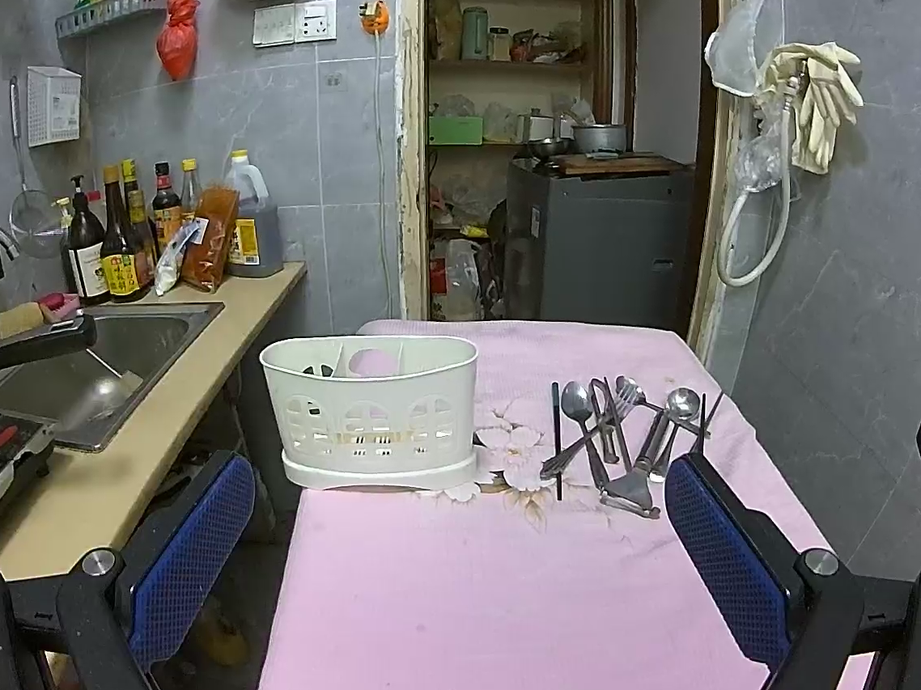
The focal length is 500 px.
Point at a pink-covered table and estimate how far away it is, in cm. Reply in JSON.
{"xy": [493, 625], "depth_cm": 30.6}
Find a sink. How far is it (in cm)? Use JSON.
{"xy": [87, 366], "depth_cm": 71.1}
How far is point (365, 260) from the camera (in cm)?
103.0
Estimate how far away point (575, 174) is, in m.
1.344
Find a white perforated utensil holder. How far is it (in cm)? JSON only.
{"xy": [375, 411], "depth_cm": 39.5}
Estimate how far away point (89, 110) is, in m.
0.833
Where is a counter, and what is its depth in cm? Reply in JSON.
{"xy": [87, 496], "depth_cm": 36.6}
